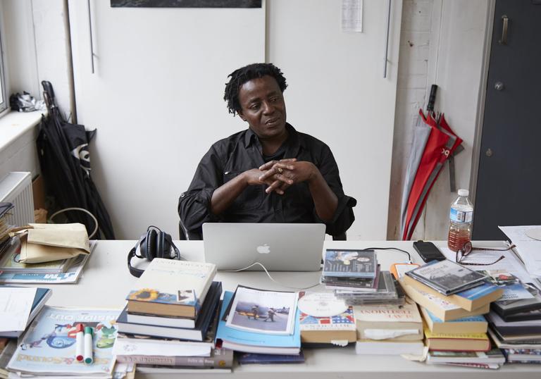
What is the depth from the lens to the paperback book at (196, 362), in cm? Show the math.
Edge pixels: (117, 358), (233, 358)
True span across the line of sight ≈ 27.7 cm
Span in the image = 233 - 117 = 116 px
Focal length ≈ 600 px
Distance from the camera = focal length × true span / span in the image = 600 × 27.7 / 116 = 143.3 cm
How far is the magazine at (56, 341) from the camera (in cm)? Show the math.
Edge pixels: (11, 355), (115, 360)
True span across the line of sight ≈ 25.7 cm
Span in the image = √((115 - 11)² + (360 - 355)²) = 104 px
Distance from the camera = focal length × true span / span in the image = 600 × 25.7 / 104 = 148.3 cm
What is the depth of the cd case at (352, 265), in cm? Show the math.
Edge pixels: (323, 262), (377, 264)
True span across the line of sight ≈ 14.6 cm
Span in the image = √((377 - 323)² + (264 - 262)²) = 54 px
Distance from the camera = focal length × true span / span in the image = 600 × 14.6 / 54 = 162.2 cm
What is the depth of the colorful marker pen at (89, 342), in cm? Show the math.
Edge pixels: (88, 326), (88, 363)
True span across the line of sight ≈ 9.1 cm
Span in the image = 363 - 326 = 37 px
Distance from the camera = focal length × true span / span in the image = 600 × 9.1 / 37 = 147.6 cm
